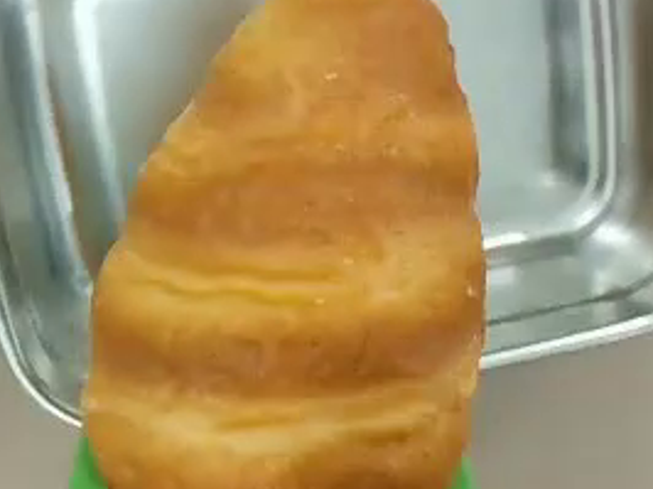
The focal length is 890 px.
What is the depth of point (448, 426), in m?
0.110
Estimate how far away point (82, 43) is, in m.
0.233
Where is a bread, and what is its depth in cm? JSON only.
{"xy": [290, 303], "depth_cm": 10.5}
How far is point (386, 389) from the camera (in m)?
0.106
